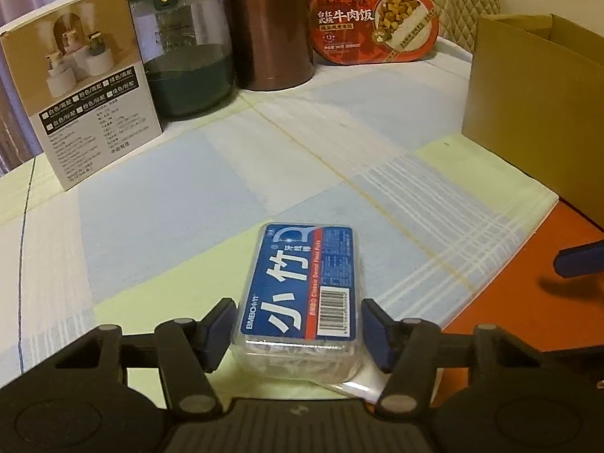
**Question:** how wide the floss-pick box is, in mm? Roughly is fine. Leave out the unit.
**Answer:** 50

**Question:** Which one is farther, camera-wise: the floss-pick box or the worktop?
**Answer:** worktop

